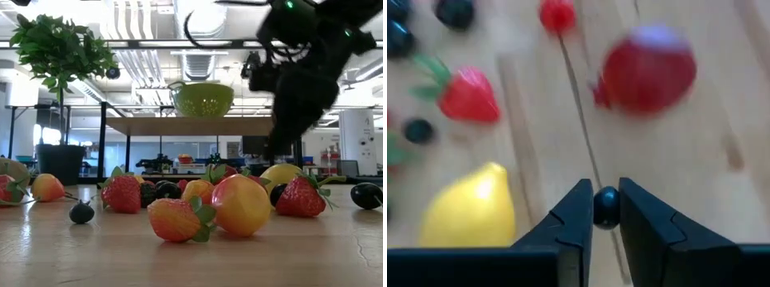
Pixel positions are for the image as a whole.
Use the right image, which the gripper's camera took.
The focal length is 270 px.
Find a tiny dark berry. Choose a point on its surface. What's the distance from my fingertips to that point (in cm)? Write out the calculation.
Where the fingertips would meet: pixel (611, 194), depth ~ 10.9 cm
Tiny dark berry: pixel (605, 208), depth ~ 10.0 cm
Forward = object depth - fingertip depth = 10.0 - 10.9 = -0.9 cm
Right of the fingertips ~ -0.3 cm
Down from the fingertips ~ 0.4 cm
Distance = sqrt(forward**2 + right**2 + down**2) = sqrt((-0.9)**2 + (-0.3)**2 + 0.4**2) = 1.0 cm
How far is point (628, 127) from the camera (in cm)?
16.4
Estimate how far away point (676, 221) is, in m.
0.069
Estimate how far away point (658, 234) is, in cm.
6.4
